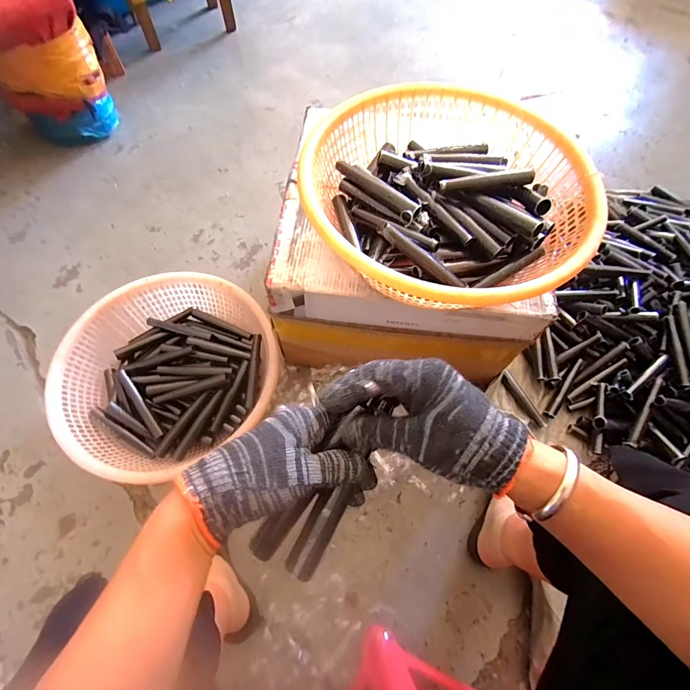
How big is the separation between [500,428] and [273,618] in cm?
59.1

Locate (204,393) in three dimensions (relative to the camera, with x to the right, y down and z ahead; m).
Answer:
(-0.283, 0.098, 0.724)

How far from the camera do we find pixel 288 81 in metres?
1.208

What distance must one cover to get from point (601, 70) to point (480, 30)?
0.446m

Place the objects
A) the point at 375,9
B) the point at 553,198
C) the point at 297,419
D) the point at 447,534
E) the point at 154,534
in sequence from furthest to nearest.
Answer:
the point at 375,9, the point at 447,534, the point at 553,198, the point at 297,419, the point at 154,534

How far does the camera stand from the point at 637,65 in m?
1.272

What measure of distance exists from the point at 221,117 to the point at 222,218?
408 mm

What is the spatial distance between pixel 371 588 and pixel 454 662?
0.555ft

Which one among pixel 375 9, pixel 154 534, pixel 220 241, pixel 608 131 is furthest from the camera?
pixel 375 9

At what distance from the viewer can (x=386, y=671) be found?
0.480 metres

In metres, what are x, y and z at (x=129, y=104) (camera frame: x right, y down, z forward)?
(-0.675, -0.756, 1.130)

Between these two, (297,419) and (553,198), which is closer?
(297,419)

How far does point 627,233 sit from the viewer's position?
895 mm

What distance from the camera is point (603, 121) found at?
3.801 feet

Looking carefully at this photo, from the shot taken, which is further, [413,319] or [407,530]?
[407,530]

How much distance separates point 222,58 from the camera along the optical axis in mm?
1269

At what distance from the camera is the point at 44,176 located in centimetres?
100.4

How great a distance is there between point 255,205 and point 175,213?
0.701 feet

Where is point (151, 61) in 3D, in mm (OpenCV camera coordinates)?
(-669, -975, 1240)

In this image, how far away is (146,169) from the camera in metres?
1.038

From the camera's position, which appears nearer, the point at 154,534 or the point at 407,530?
the point at 154,534

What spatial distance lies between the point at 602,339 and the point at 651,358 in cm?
10.5

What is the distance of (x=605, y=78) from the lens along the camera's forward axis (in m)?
1.241
